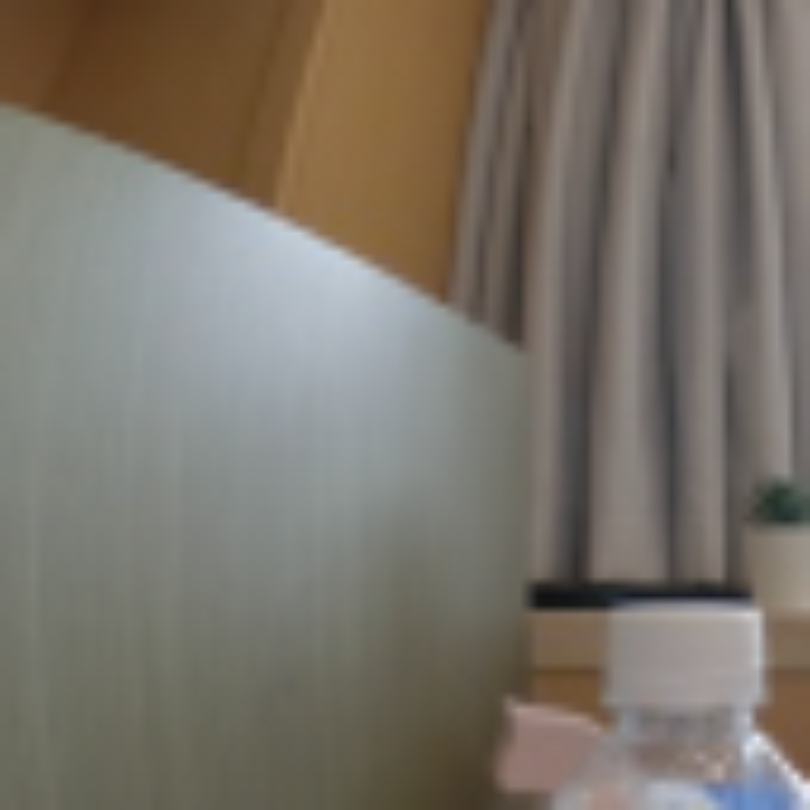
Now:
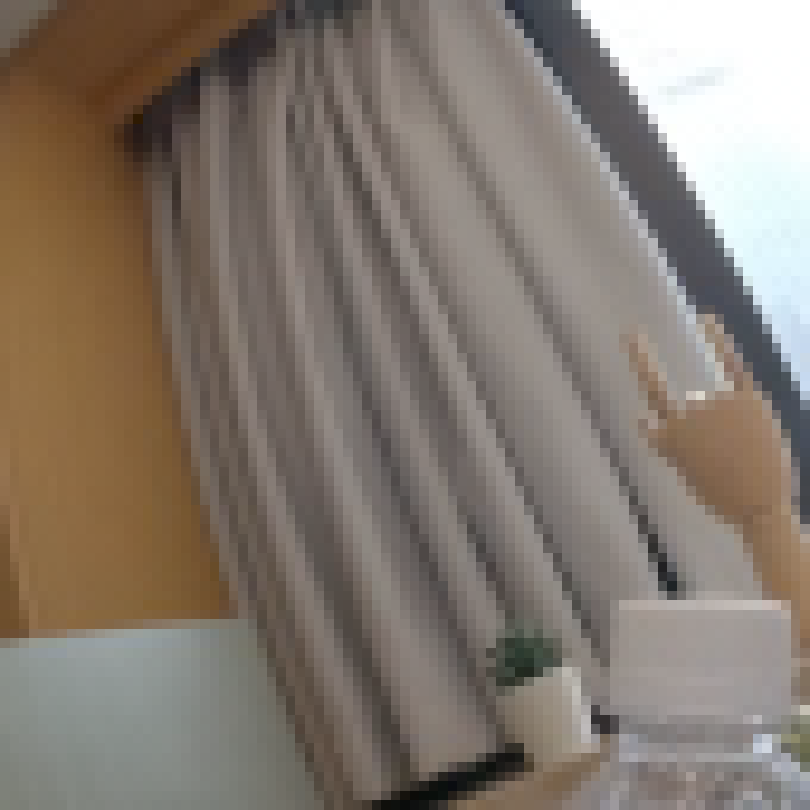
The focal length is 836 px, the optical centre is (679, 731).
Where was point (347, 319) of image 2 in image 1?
[678, 146]
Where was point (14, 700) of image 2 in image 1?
[337, 314]
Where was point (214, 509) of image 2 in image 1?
[465, 258]
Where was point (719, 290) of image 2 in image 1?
out of view
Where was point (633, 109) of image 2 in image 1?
out of view
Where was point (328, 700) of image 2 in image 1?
[524, 473]
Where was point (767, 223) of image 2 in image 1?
out of view
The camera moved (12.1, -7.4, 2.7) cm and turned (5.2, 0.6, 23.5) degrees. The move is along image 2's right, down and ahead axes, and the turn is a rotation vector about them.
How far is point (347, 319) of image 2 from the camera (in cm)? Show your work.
In image 1: (678, 146)
Lens distortion: too large to triangulate
Depth ≈ 84.6 cm
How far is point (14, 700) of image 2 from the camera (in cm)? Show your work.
In image 1: (337, 314)
Lens distortion: too large to triangulate
Depth ≈ 34.1 cm
